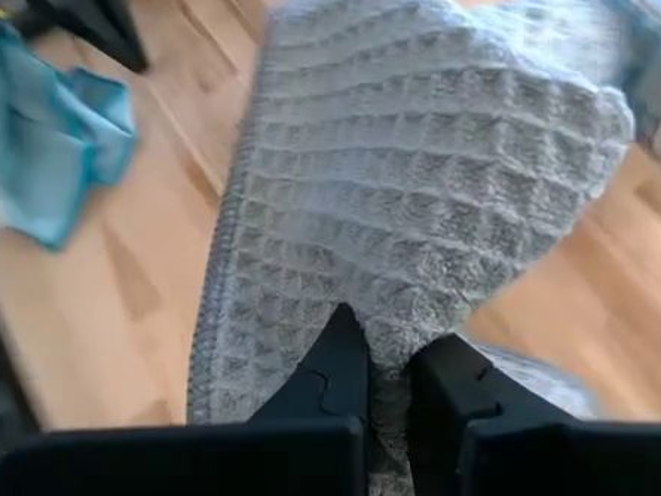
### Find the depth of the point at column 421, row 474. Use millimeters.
I'd estimate 78 millimeters.

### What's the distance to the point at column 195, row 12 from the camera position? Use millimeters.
The camera is 531 millimeters from the point at column 195, row 12.

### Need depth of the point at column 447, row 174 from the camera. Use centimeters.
9 centimeters or so.

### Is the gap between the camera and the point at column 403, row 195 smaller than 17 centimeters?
Yes

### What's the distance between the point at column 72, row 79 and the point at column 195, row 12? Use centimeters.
Around 15 centimeters.

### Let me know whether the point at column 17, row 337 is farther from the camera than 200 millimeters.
Yes

